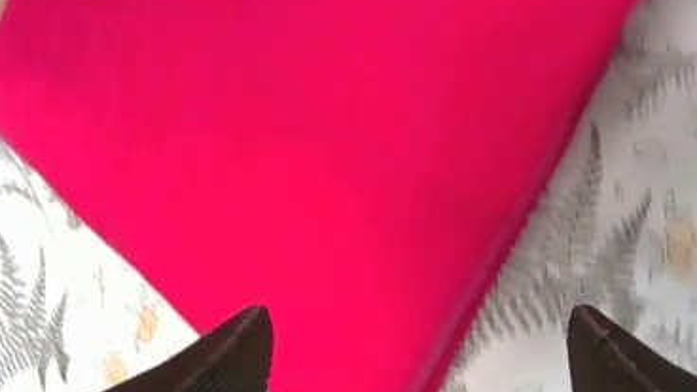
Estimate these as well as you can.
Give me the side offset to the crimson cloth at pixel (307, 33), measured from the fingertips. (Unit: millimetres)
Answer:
Roughly 39 mm to the left.
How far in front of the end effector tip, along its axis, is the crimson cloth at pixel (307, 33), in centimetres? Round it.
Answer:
Approx. 13 cm.
